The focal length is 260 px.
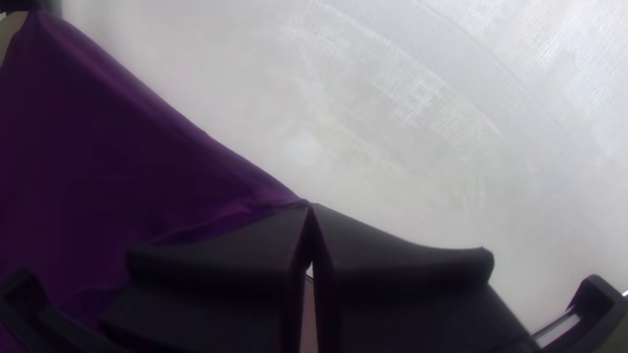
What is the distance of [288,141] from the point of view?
384 mm

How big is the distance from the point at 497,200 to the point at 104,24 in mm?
891

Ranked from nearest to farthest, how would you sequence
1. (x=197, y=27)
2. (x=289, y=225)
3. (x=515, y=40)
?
(x=289, y=225) → (x=515, y=40) → (x=197, y=27)

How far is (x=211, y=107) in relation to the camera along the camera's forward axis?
0.400m

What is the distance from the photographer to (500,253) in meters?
0.366

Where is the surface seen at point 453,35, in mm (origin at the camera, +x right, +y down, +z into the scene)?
(169, -162, 247)

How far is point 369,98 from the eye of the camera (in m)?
0.322

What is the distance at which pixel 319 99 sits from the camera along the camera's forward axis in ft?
1.128

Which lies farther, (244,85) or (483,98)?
(244,85)

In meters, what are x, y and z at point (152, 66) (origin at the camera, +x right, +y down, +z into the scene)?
(-0.316, -0.202, 0.403)

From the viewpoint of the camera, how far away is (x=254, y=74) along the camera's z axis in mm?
355

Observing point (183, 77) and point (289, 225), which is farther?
point (183, 77)

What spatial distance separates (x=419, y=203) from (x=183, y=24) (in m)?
0.481

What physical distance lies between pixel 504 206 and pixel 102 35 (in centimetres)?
91.1

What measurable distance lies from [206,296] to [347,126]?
0.329 meters

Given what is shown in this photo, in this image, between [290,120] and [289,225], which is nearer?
[289,225]

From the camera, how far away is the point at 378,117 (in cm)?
33.1

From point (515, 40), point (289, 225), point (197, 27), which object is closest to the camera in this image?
point (289, 225)

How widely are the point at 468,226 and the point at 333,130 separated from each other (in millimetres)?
266

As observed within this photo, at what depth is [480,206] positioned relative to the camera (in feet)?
1.127

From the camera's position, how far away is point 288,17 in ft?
0.980

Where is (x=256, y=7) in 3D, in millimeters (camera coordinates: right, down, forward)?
(-81, -233, 303)

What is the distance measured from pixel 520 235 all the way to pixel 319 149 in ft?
1.258
